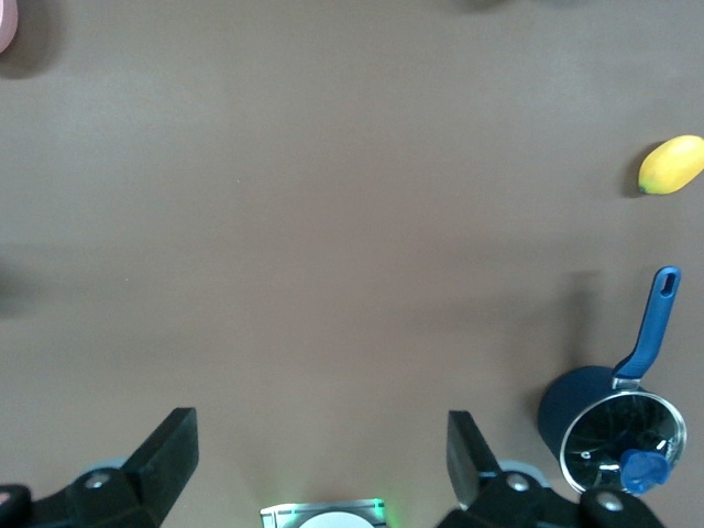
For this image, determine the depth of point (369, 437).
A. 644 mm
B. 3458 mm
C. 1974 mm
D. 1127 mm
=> A
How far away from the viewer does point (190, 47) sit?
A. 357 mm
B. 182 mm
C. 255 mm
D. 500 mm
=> D
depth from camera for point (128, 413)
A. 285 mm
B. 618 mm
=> B
